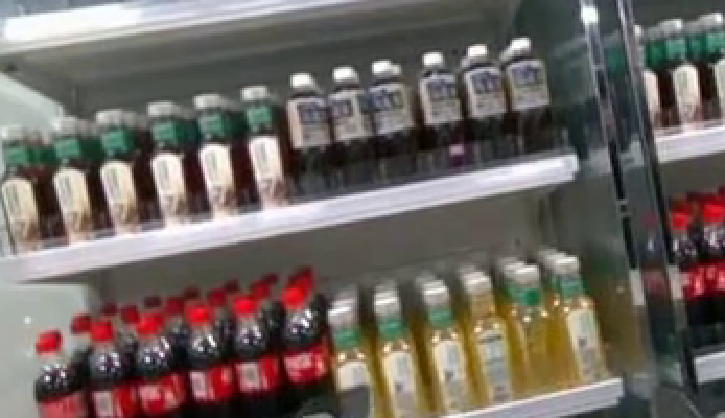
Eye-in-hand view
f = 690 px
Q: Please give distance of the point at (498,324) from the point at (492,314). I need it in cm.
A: 2.0 cm
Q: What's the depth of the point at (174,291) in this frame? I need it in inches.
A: 54.5 in
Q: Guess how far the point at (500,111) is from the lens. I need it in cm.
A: 108.3 cm
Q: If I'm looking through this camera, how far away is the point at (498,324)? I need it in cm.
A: 104.1 cm
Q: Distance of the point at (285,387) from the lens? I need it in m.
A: 1.058 m
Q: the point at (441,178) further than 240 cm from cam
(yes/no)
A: no
